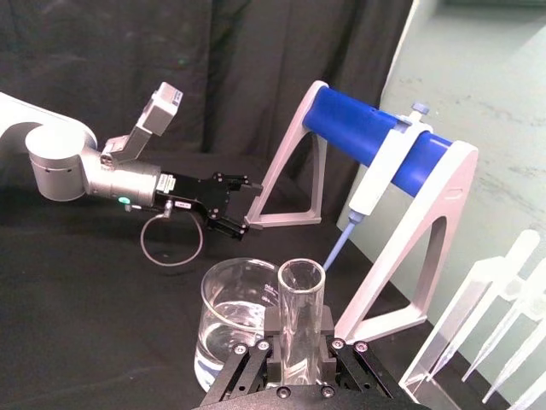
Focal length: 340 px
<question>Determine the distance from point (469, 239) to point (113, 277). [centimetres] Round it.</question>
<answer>72 cm</answer>
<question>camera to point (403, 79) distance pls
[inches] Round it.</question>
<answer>35 in</answer>
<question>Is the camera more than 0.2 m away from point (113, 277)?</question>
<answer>Yes</answer>
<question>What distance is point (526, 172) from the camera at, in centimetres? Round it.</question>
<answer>64 cm</answer>
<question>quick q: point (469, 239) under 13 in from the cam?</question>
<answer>No</answer>
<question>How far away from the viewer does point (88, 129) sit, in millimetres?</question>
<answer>452 mm</answer>
